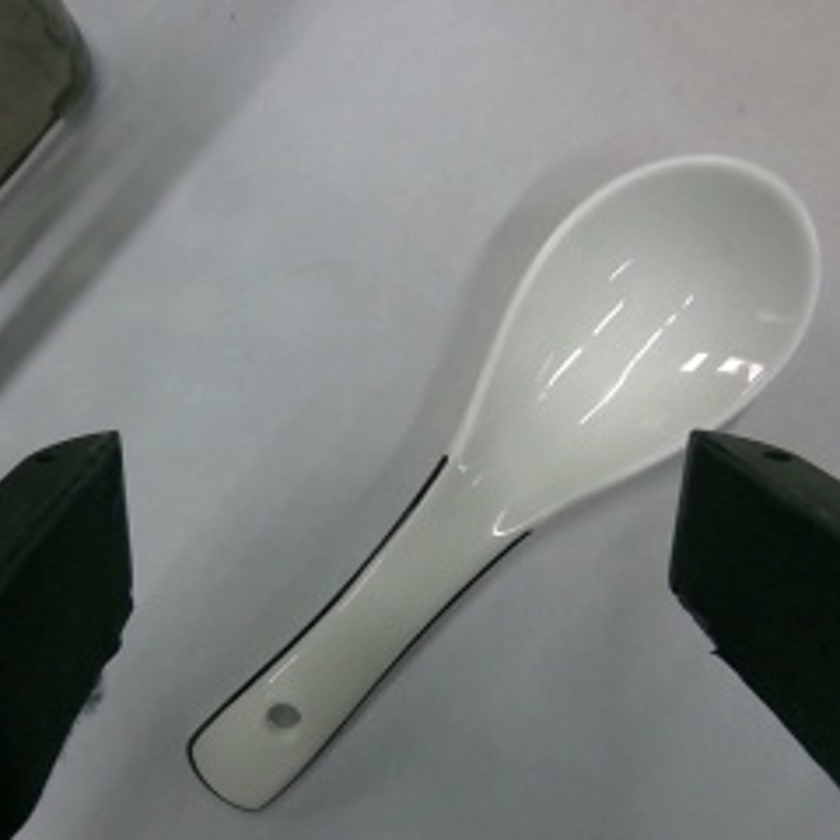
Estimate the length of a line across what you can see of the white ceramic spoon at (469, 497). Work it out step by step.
Actual span ~ 13.8 cm
Opposite edges: (197, 770), (781, 186)
Apparent span = sqrt((781 - 197)**2 + (770 - 186)**2) = 826 px
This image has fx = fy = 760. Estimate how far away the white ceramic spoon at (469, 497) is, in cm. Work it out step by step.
Distance = focal length * actual span / apparent span = 760 * 13.8 / 826 = 12.7 cm
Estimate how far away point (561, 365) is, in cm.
13.0
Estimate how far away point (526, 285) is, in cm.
12.9
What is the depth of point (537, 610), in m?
0.135
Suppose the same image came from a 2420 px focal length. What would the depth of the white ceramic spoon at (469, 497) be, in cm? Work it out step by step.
Distance = focal length * actual span / apparent span = 2420 * 13.8 / 826 = 40.4 cm
